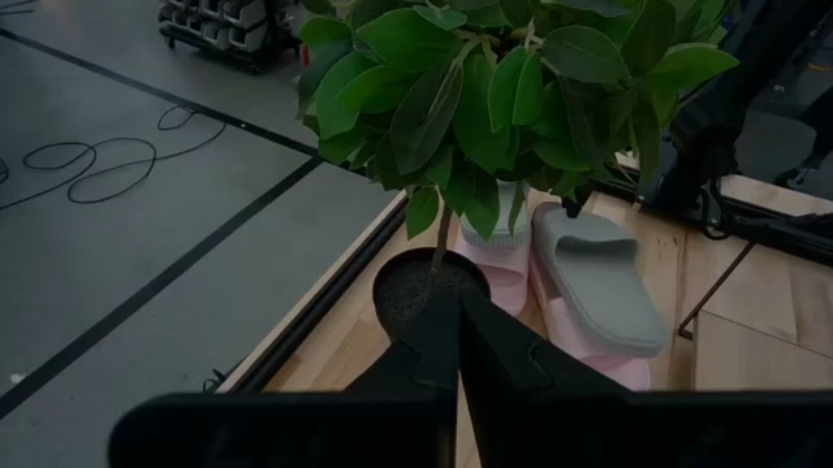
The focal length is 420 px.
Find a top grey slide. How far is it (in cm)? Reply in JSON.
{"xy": [586, 247], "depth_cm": 51.2}
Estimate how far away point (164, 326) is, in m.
1.519
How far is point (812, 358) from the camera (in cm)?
45.0
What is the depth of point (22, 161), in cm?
218.2
